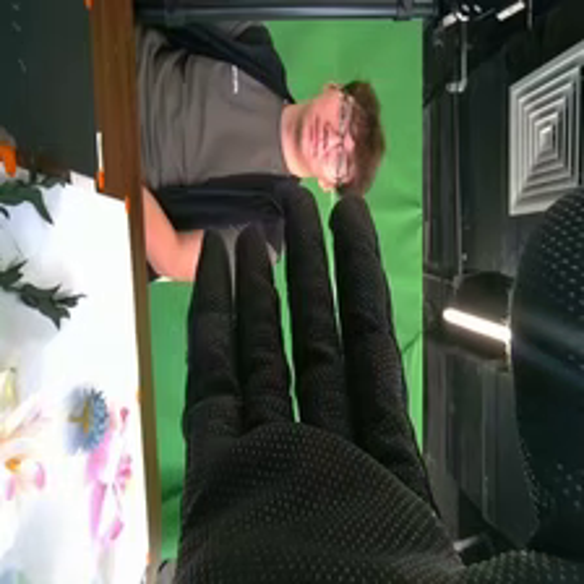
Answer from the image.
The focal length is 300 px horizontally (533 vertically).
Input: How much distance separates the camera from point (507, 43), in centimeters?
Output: 191.4
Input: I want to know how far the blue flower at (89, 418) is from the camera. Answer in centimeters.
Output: 27.5
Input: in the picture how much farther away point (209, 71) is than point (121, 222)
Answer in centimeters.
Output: 42.8
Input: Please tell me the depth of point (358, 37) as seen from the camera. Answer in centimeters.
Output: 145.9
